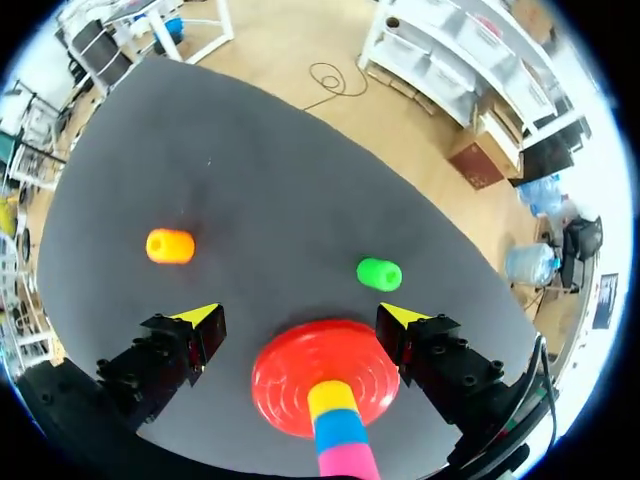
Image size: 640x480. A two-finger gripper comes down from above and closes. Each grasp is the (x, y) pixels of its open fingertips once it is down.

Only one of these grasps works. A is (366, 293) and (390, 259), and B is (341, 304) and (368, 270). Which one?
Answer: A

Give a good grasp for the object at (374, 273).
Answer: [[369, 297], [380, 250]]

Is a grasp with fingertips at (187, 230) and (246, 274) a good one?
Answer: No

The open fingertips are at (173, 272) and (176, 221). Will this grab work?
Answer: Yes

